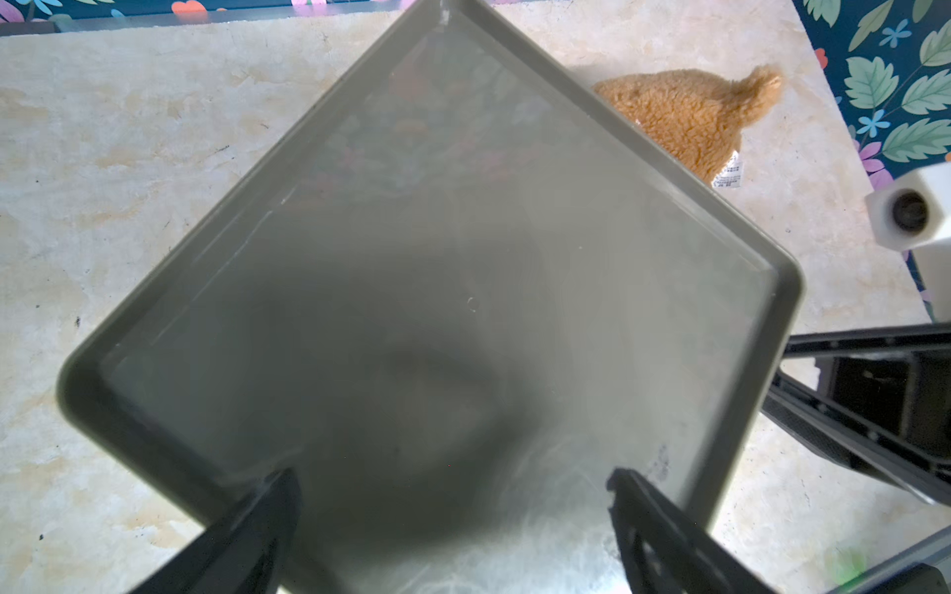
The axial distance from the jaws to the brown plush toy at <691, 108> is 22.1 cm.
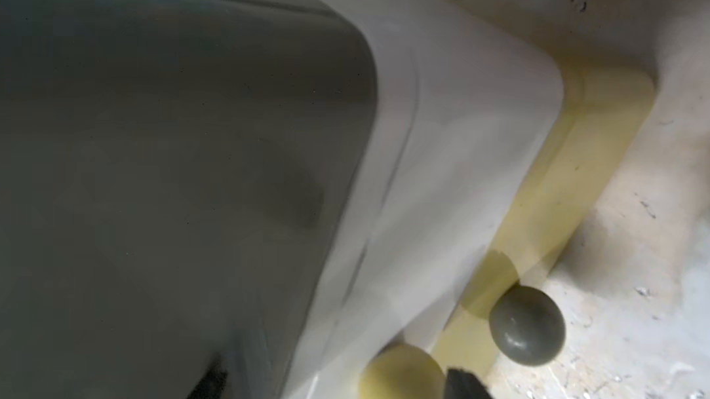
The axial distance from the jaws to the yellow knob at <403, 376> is 2.5 cm.
